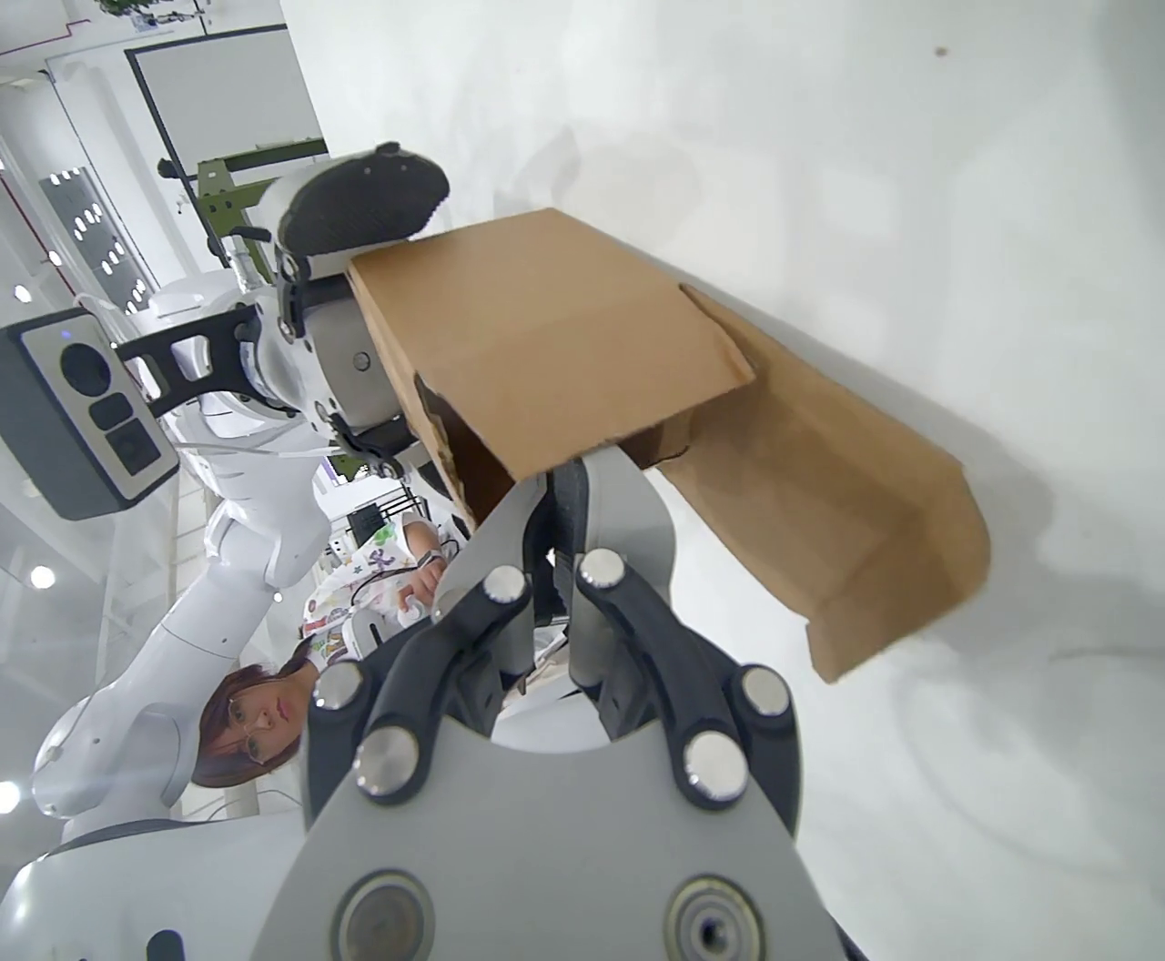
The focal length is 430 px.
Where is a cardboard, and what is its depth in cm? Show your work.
Location: (528, 341)
Endpoints: (351, 265), (939, 615)
Apparent size = √((939 - 351)² + (615 - 265)²) = 684 px
True size ≈ 19.2 cm
Depth = focal length · true size / apparent size = 430 · 19.2 / 684 = 12.1 cm
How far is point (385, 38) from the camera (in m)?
0.226
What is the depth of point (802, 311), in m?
0.103
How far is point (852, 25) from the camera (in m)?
0.069
